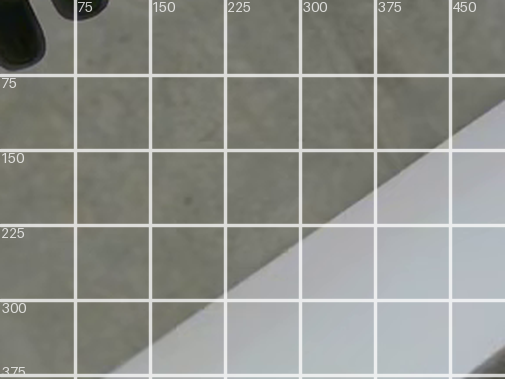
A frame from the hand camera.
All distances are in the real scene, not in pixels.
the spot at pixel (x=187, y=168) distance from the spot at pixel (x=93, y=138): 3.7 in
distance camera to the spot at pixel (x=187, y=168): 27.0 in
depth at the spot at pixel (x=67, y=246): 26.4 in
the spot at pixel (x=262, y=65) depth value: 27.2 in
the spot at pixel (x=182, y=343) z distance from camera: 25.5 in
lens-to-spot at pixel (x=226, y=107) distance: 27.1 in
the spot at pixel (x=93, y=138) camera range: 26.2 in
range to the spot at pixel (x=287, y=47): 27.3 in
